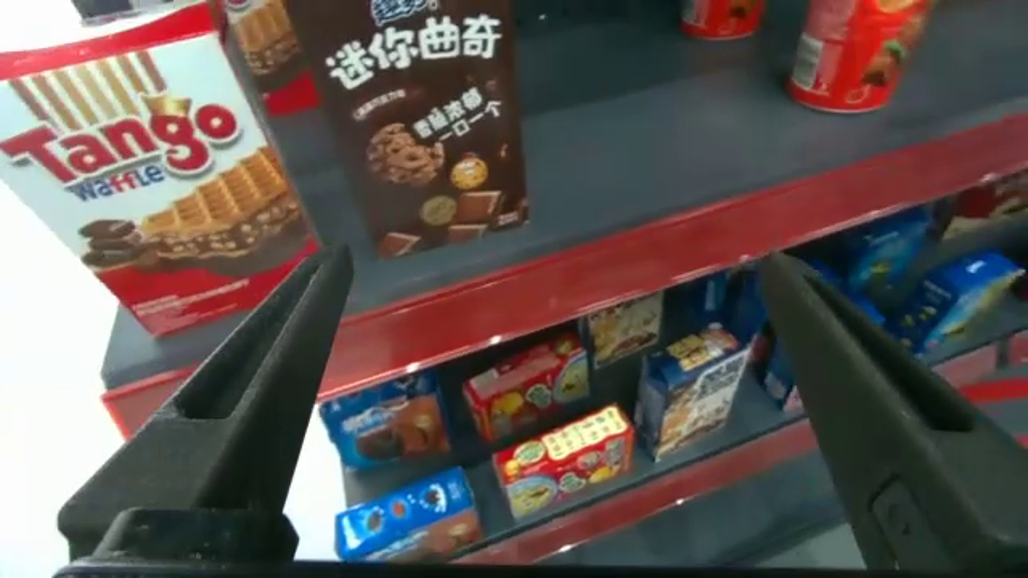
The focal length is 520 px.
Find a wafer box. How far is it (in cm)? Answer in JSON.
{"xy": [153, 161], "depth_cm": 20.7}
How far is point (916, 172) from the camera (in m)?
0.351
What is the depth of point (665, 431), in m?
0.597
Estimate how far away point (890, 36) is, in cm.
32.6
